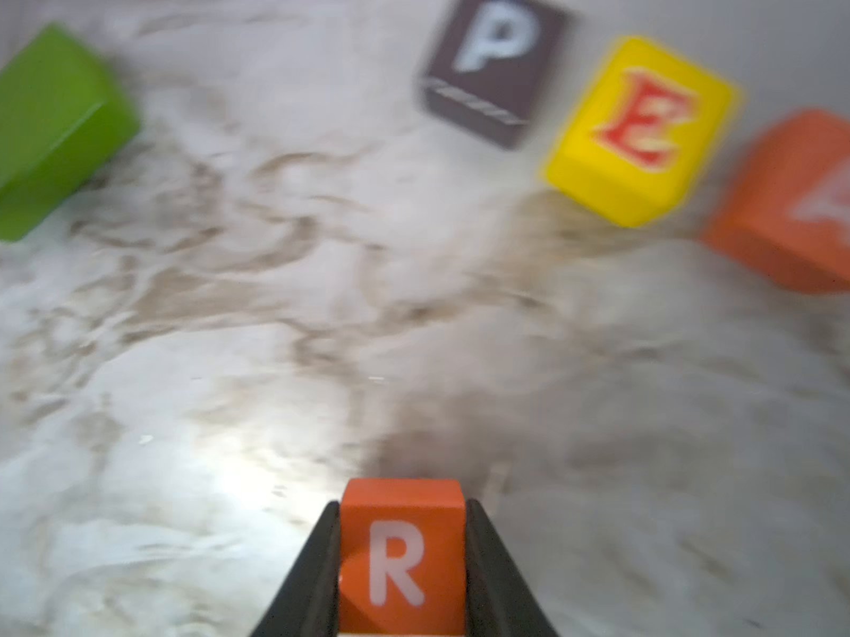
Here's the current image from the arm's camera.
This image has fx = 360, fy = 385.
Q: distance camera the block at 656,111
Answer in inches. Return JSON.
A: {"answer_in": 3.2}
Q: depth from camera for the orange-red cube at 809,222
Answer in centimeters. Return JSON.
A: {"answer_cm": 8.0}
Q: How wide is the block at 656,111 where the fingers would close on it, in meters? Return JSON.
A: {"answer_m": 0.030}
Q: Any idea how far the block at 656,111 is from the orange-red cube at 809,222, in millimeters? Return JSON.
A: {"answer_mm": 41}
